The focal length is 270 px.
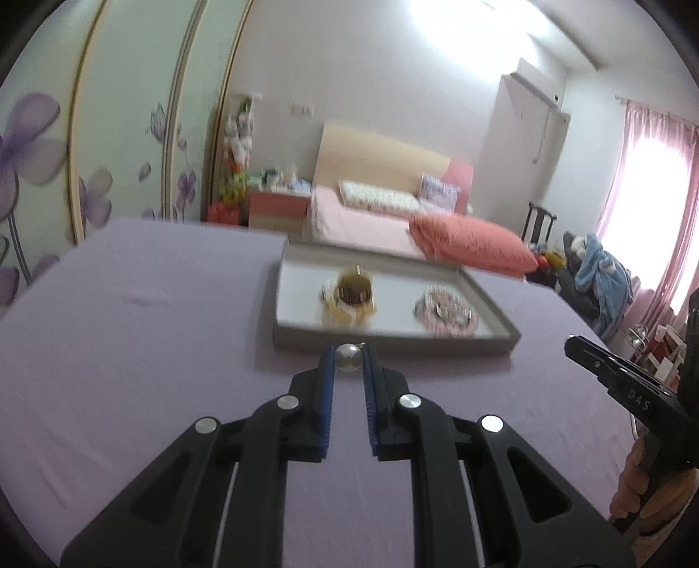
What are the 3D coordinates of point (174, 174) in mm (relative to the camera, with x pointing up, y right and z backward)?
(656, -1032, -1250)

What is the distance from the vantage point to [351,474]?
0.537ft

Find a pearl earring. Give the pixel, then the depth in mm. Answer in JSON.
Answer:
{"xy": [348, 358], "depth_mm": 124}

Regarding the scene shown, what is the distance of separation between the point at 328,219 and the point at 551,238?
2.520m

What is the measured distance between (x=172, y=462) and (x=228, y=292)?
289mm

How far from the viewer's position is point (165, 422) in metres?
0.154

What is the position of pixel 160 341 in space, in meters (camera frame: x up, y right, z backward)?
(-0.057, -0.190, -0.218)

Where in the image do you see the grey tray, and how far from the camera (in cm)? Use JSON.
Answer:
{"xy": [393, 339], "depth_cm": 26.9}

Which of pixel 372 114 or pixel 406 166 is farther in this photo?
pixel 406 166

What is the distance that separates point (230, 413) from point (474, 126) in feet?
9.224

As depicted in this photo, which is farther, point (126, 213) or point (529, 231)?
point (529, 231)

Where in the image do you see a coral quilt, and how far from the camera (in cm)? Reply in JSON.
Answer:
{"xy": [472, 240], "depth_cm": 127.7}

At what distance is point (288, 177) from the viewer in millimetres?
2003

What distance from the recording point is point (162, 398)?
170 mm

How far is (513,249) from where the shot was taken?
1316 millimetres

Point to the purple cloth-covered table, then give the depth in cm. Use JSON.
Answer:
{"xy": [131, 350], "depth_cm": 19.5}

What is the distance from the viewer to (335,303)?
1.012ft

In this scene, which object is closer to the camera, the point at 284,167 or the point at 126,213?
the point at 126,213

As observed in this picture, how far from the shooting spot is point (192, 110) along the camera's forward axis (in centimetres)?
119.4

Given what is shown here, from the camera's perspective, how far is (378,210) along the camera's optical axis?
1879 millimetres

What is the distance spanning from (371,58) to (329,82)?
17.15 inches
